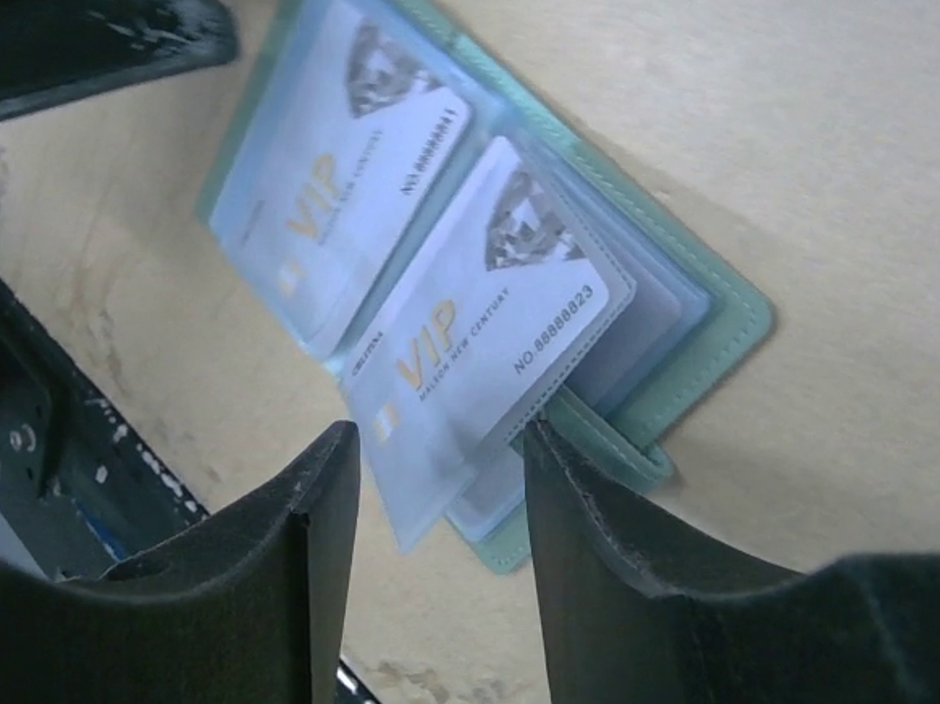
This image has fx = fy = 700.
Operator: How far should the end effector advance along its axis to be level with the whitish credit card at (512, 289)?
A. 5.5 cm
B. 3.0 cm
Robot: B
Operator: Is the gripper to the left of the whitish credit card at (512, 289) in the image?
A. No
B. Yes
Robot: B
